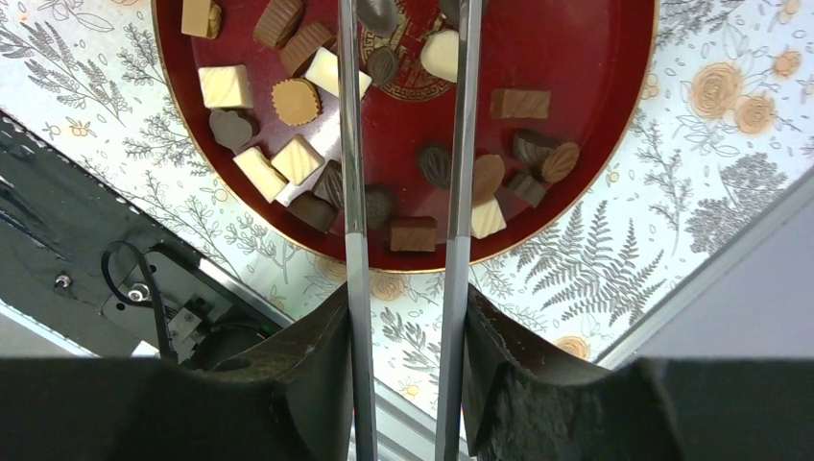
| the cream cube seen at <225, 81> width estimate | 2.7 centimeters |
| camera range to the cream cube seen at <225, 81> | 25.1 centimeters |
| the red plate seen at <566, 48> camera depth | 28.1 centimeters |
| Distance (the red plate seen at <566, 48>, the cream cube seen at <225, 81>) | 22.4 centimeters |
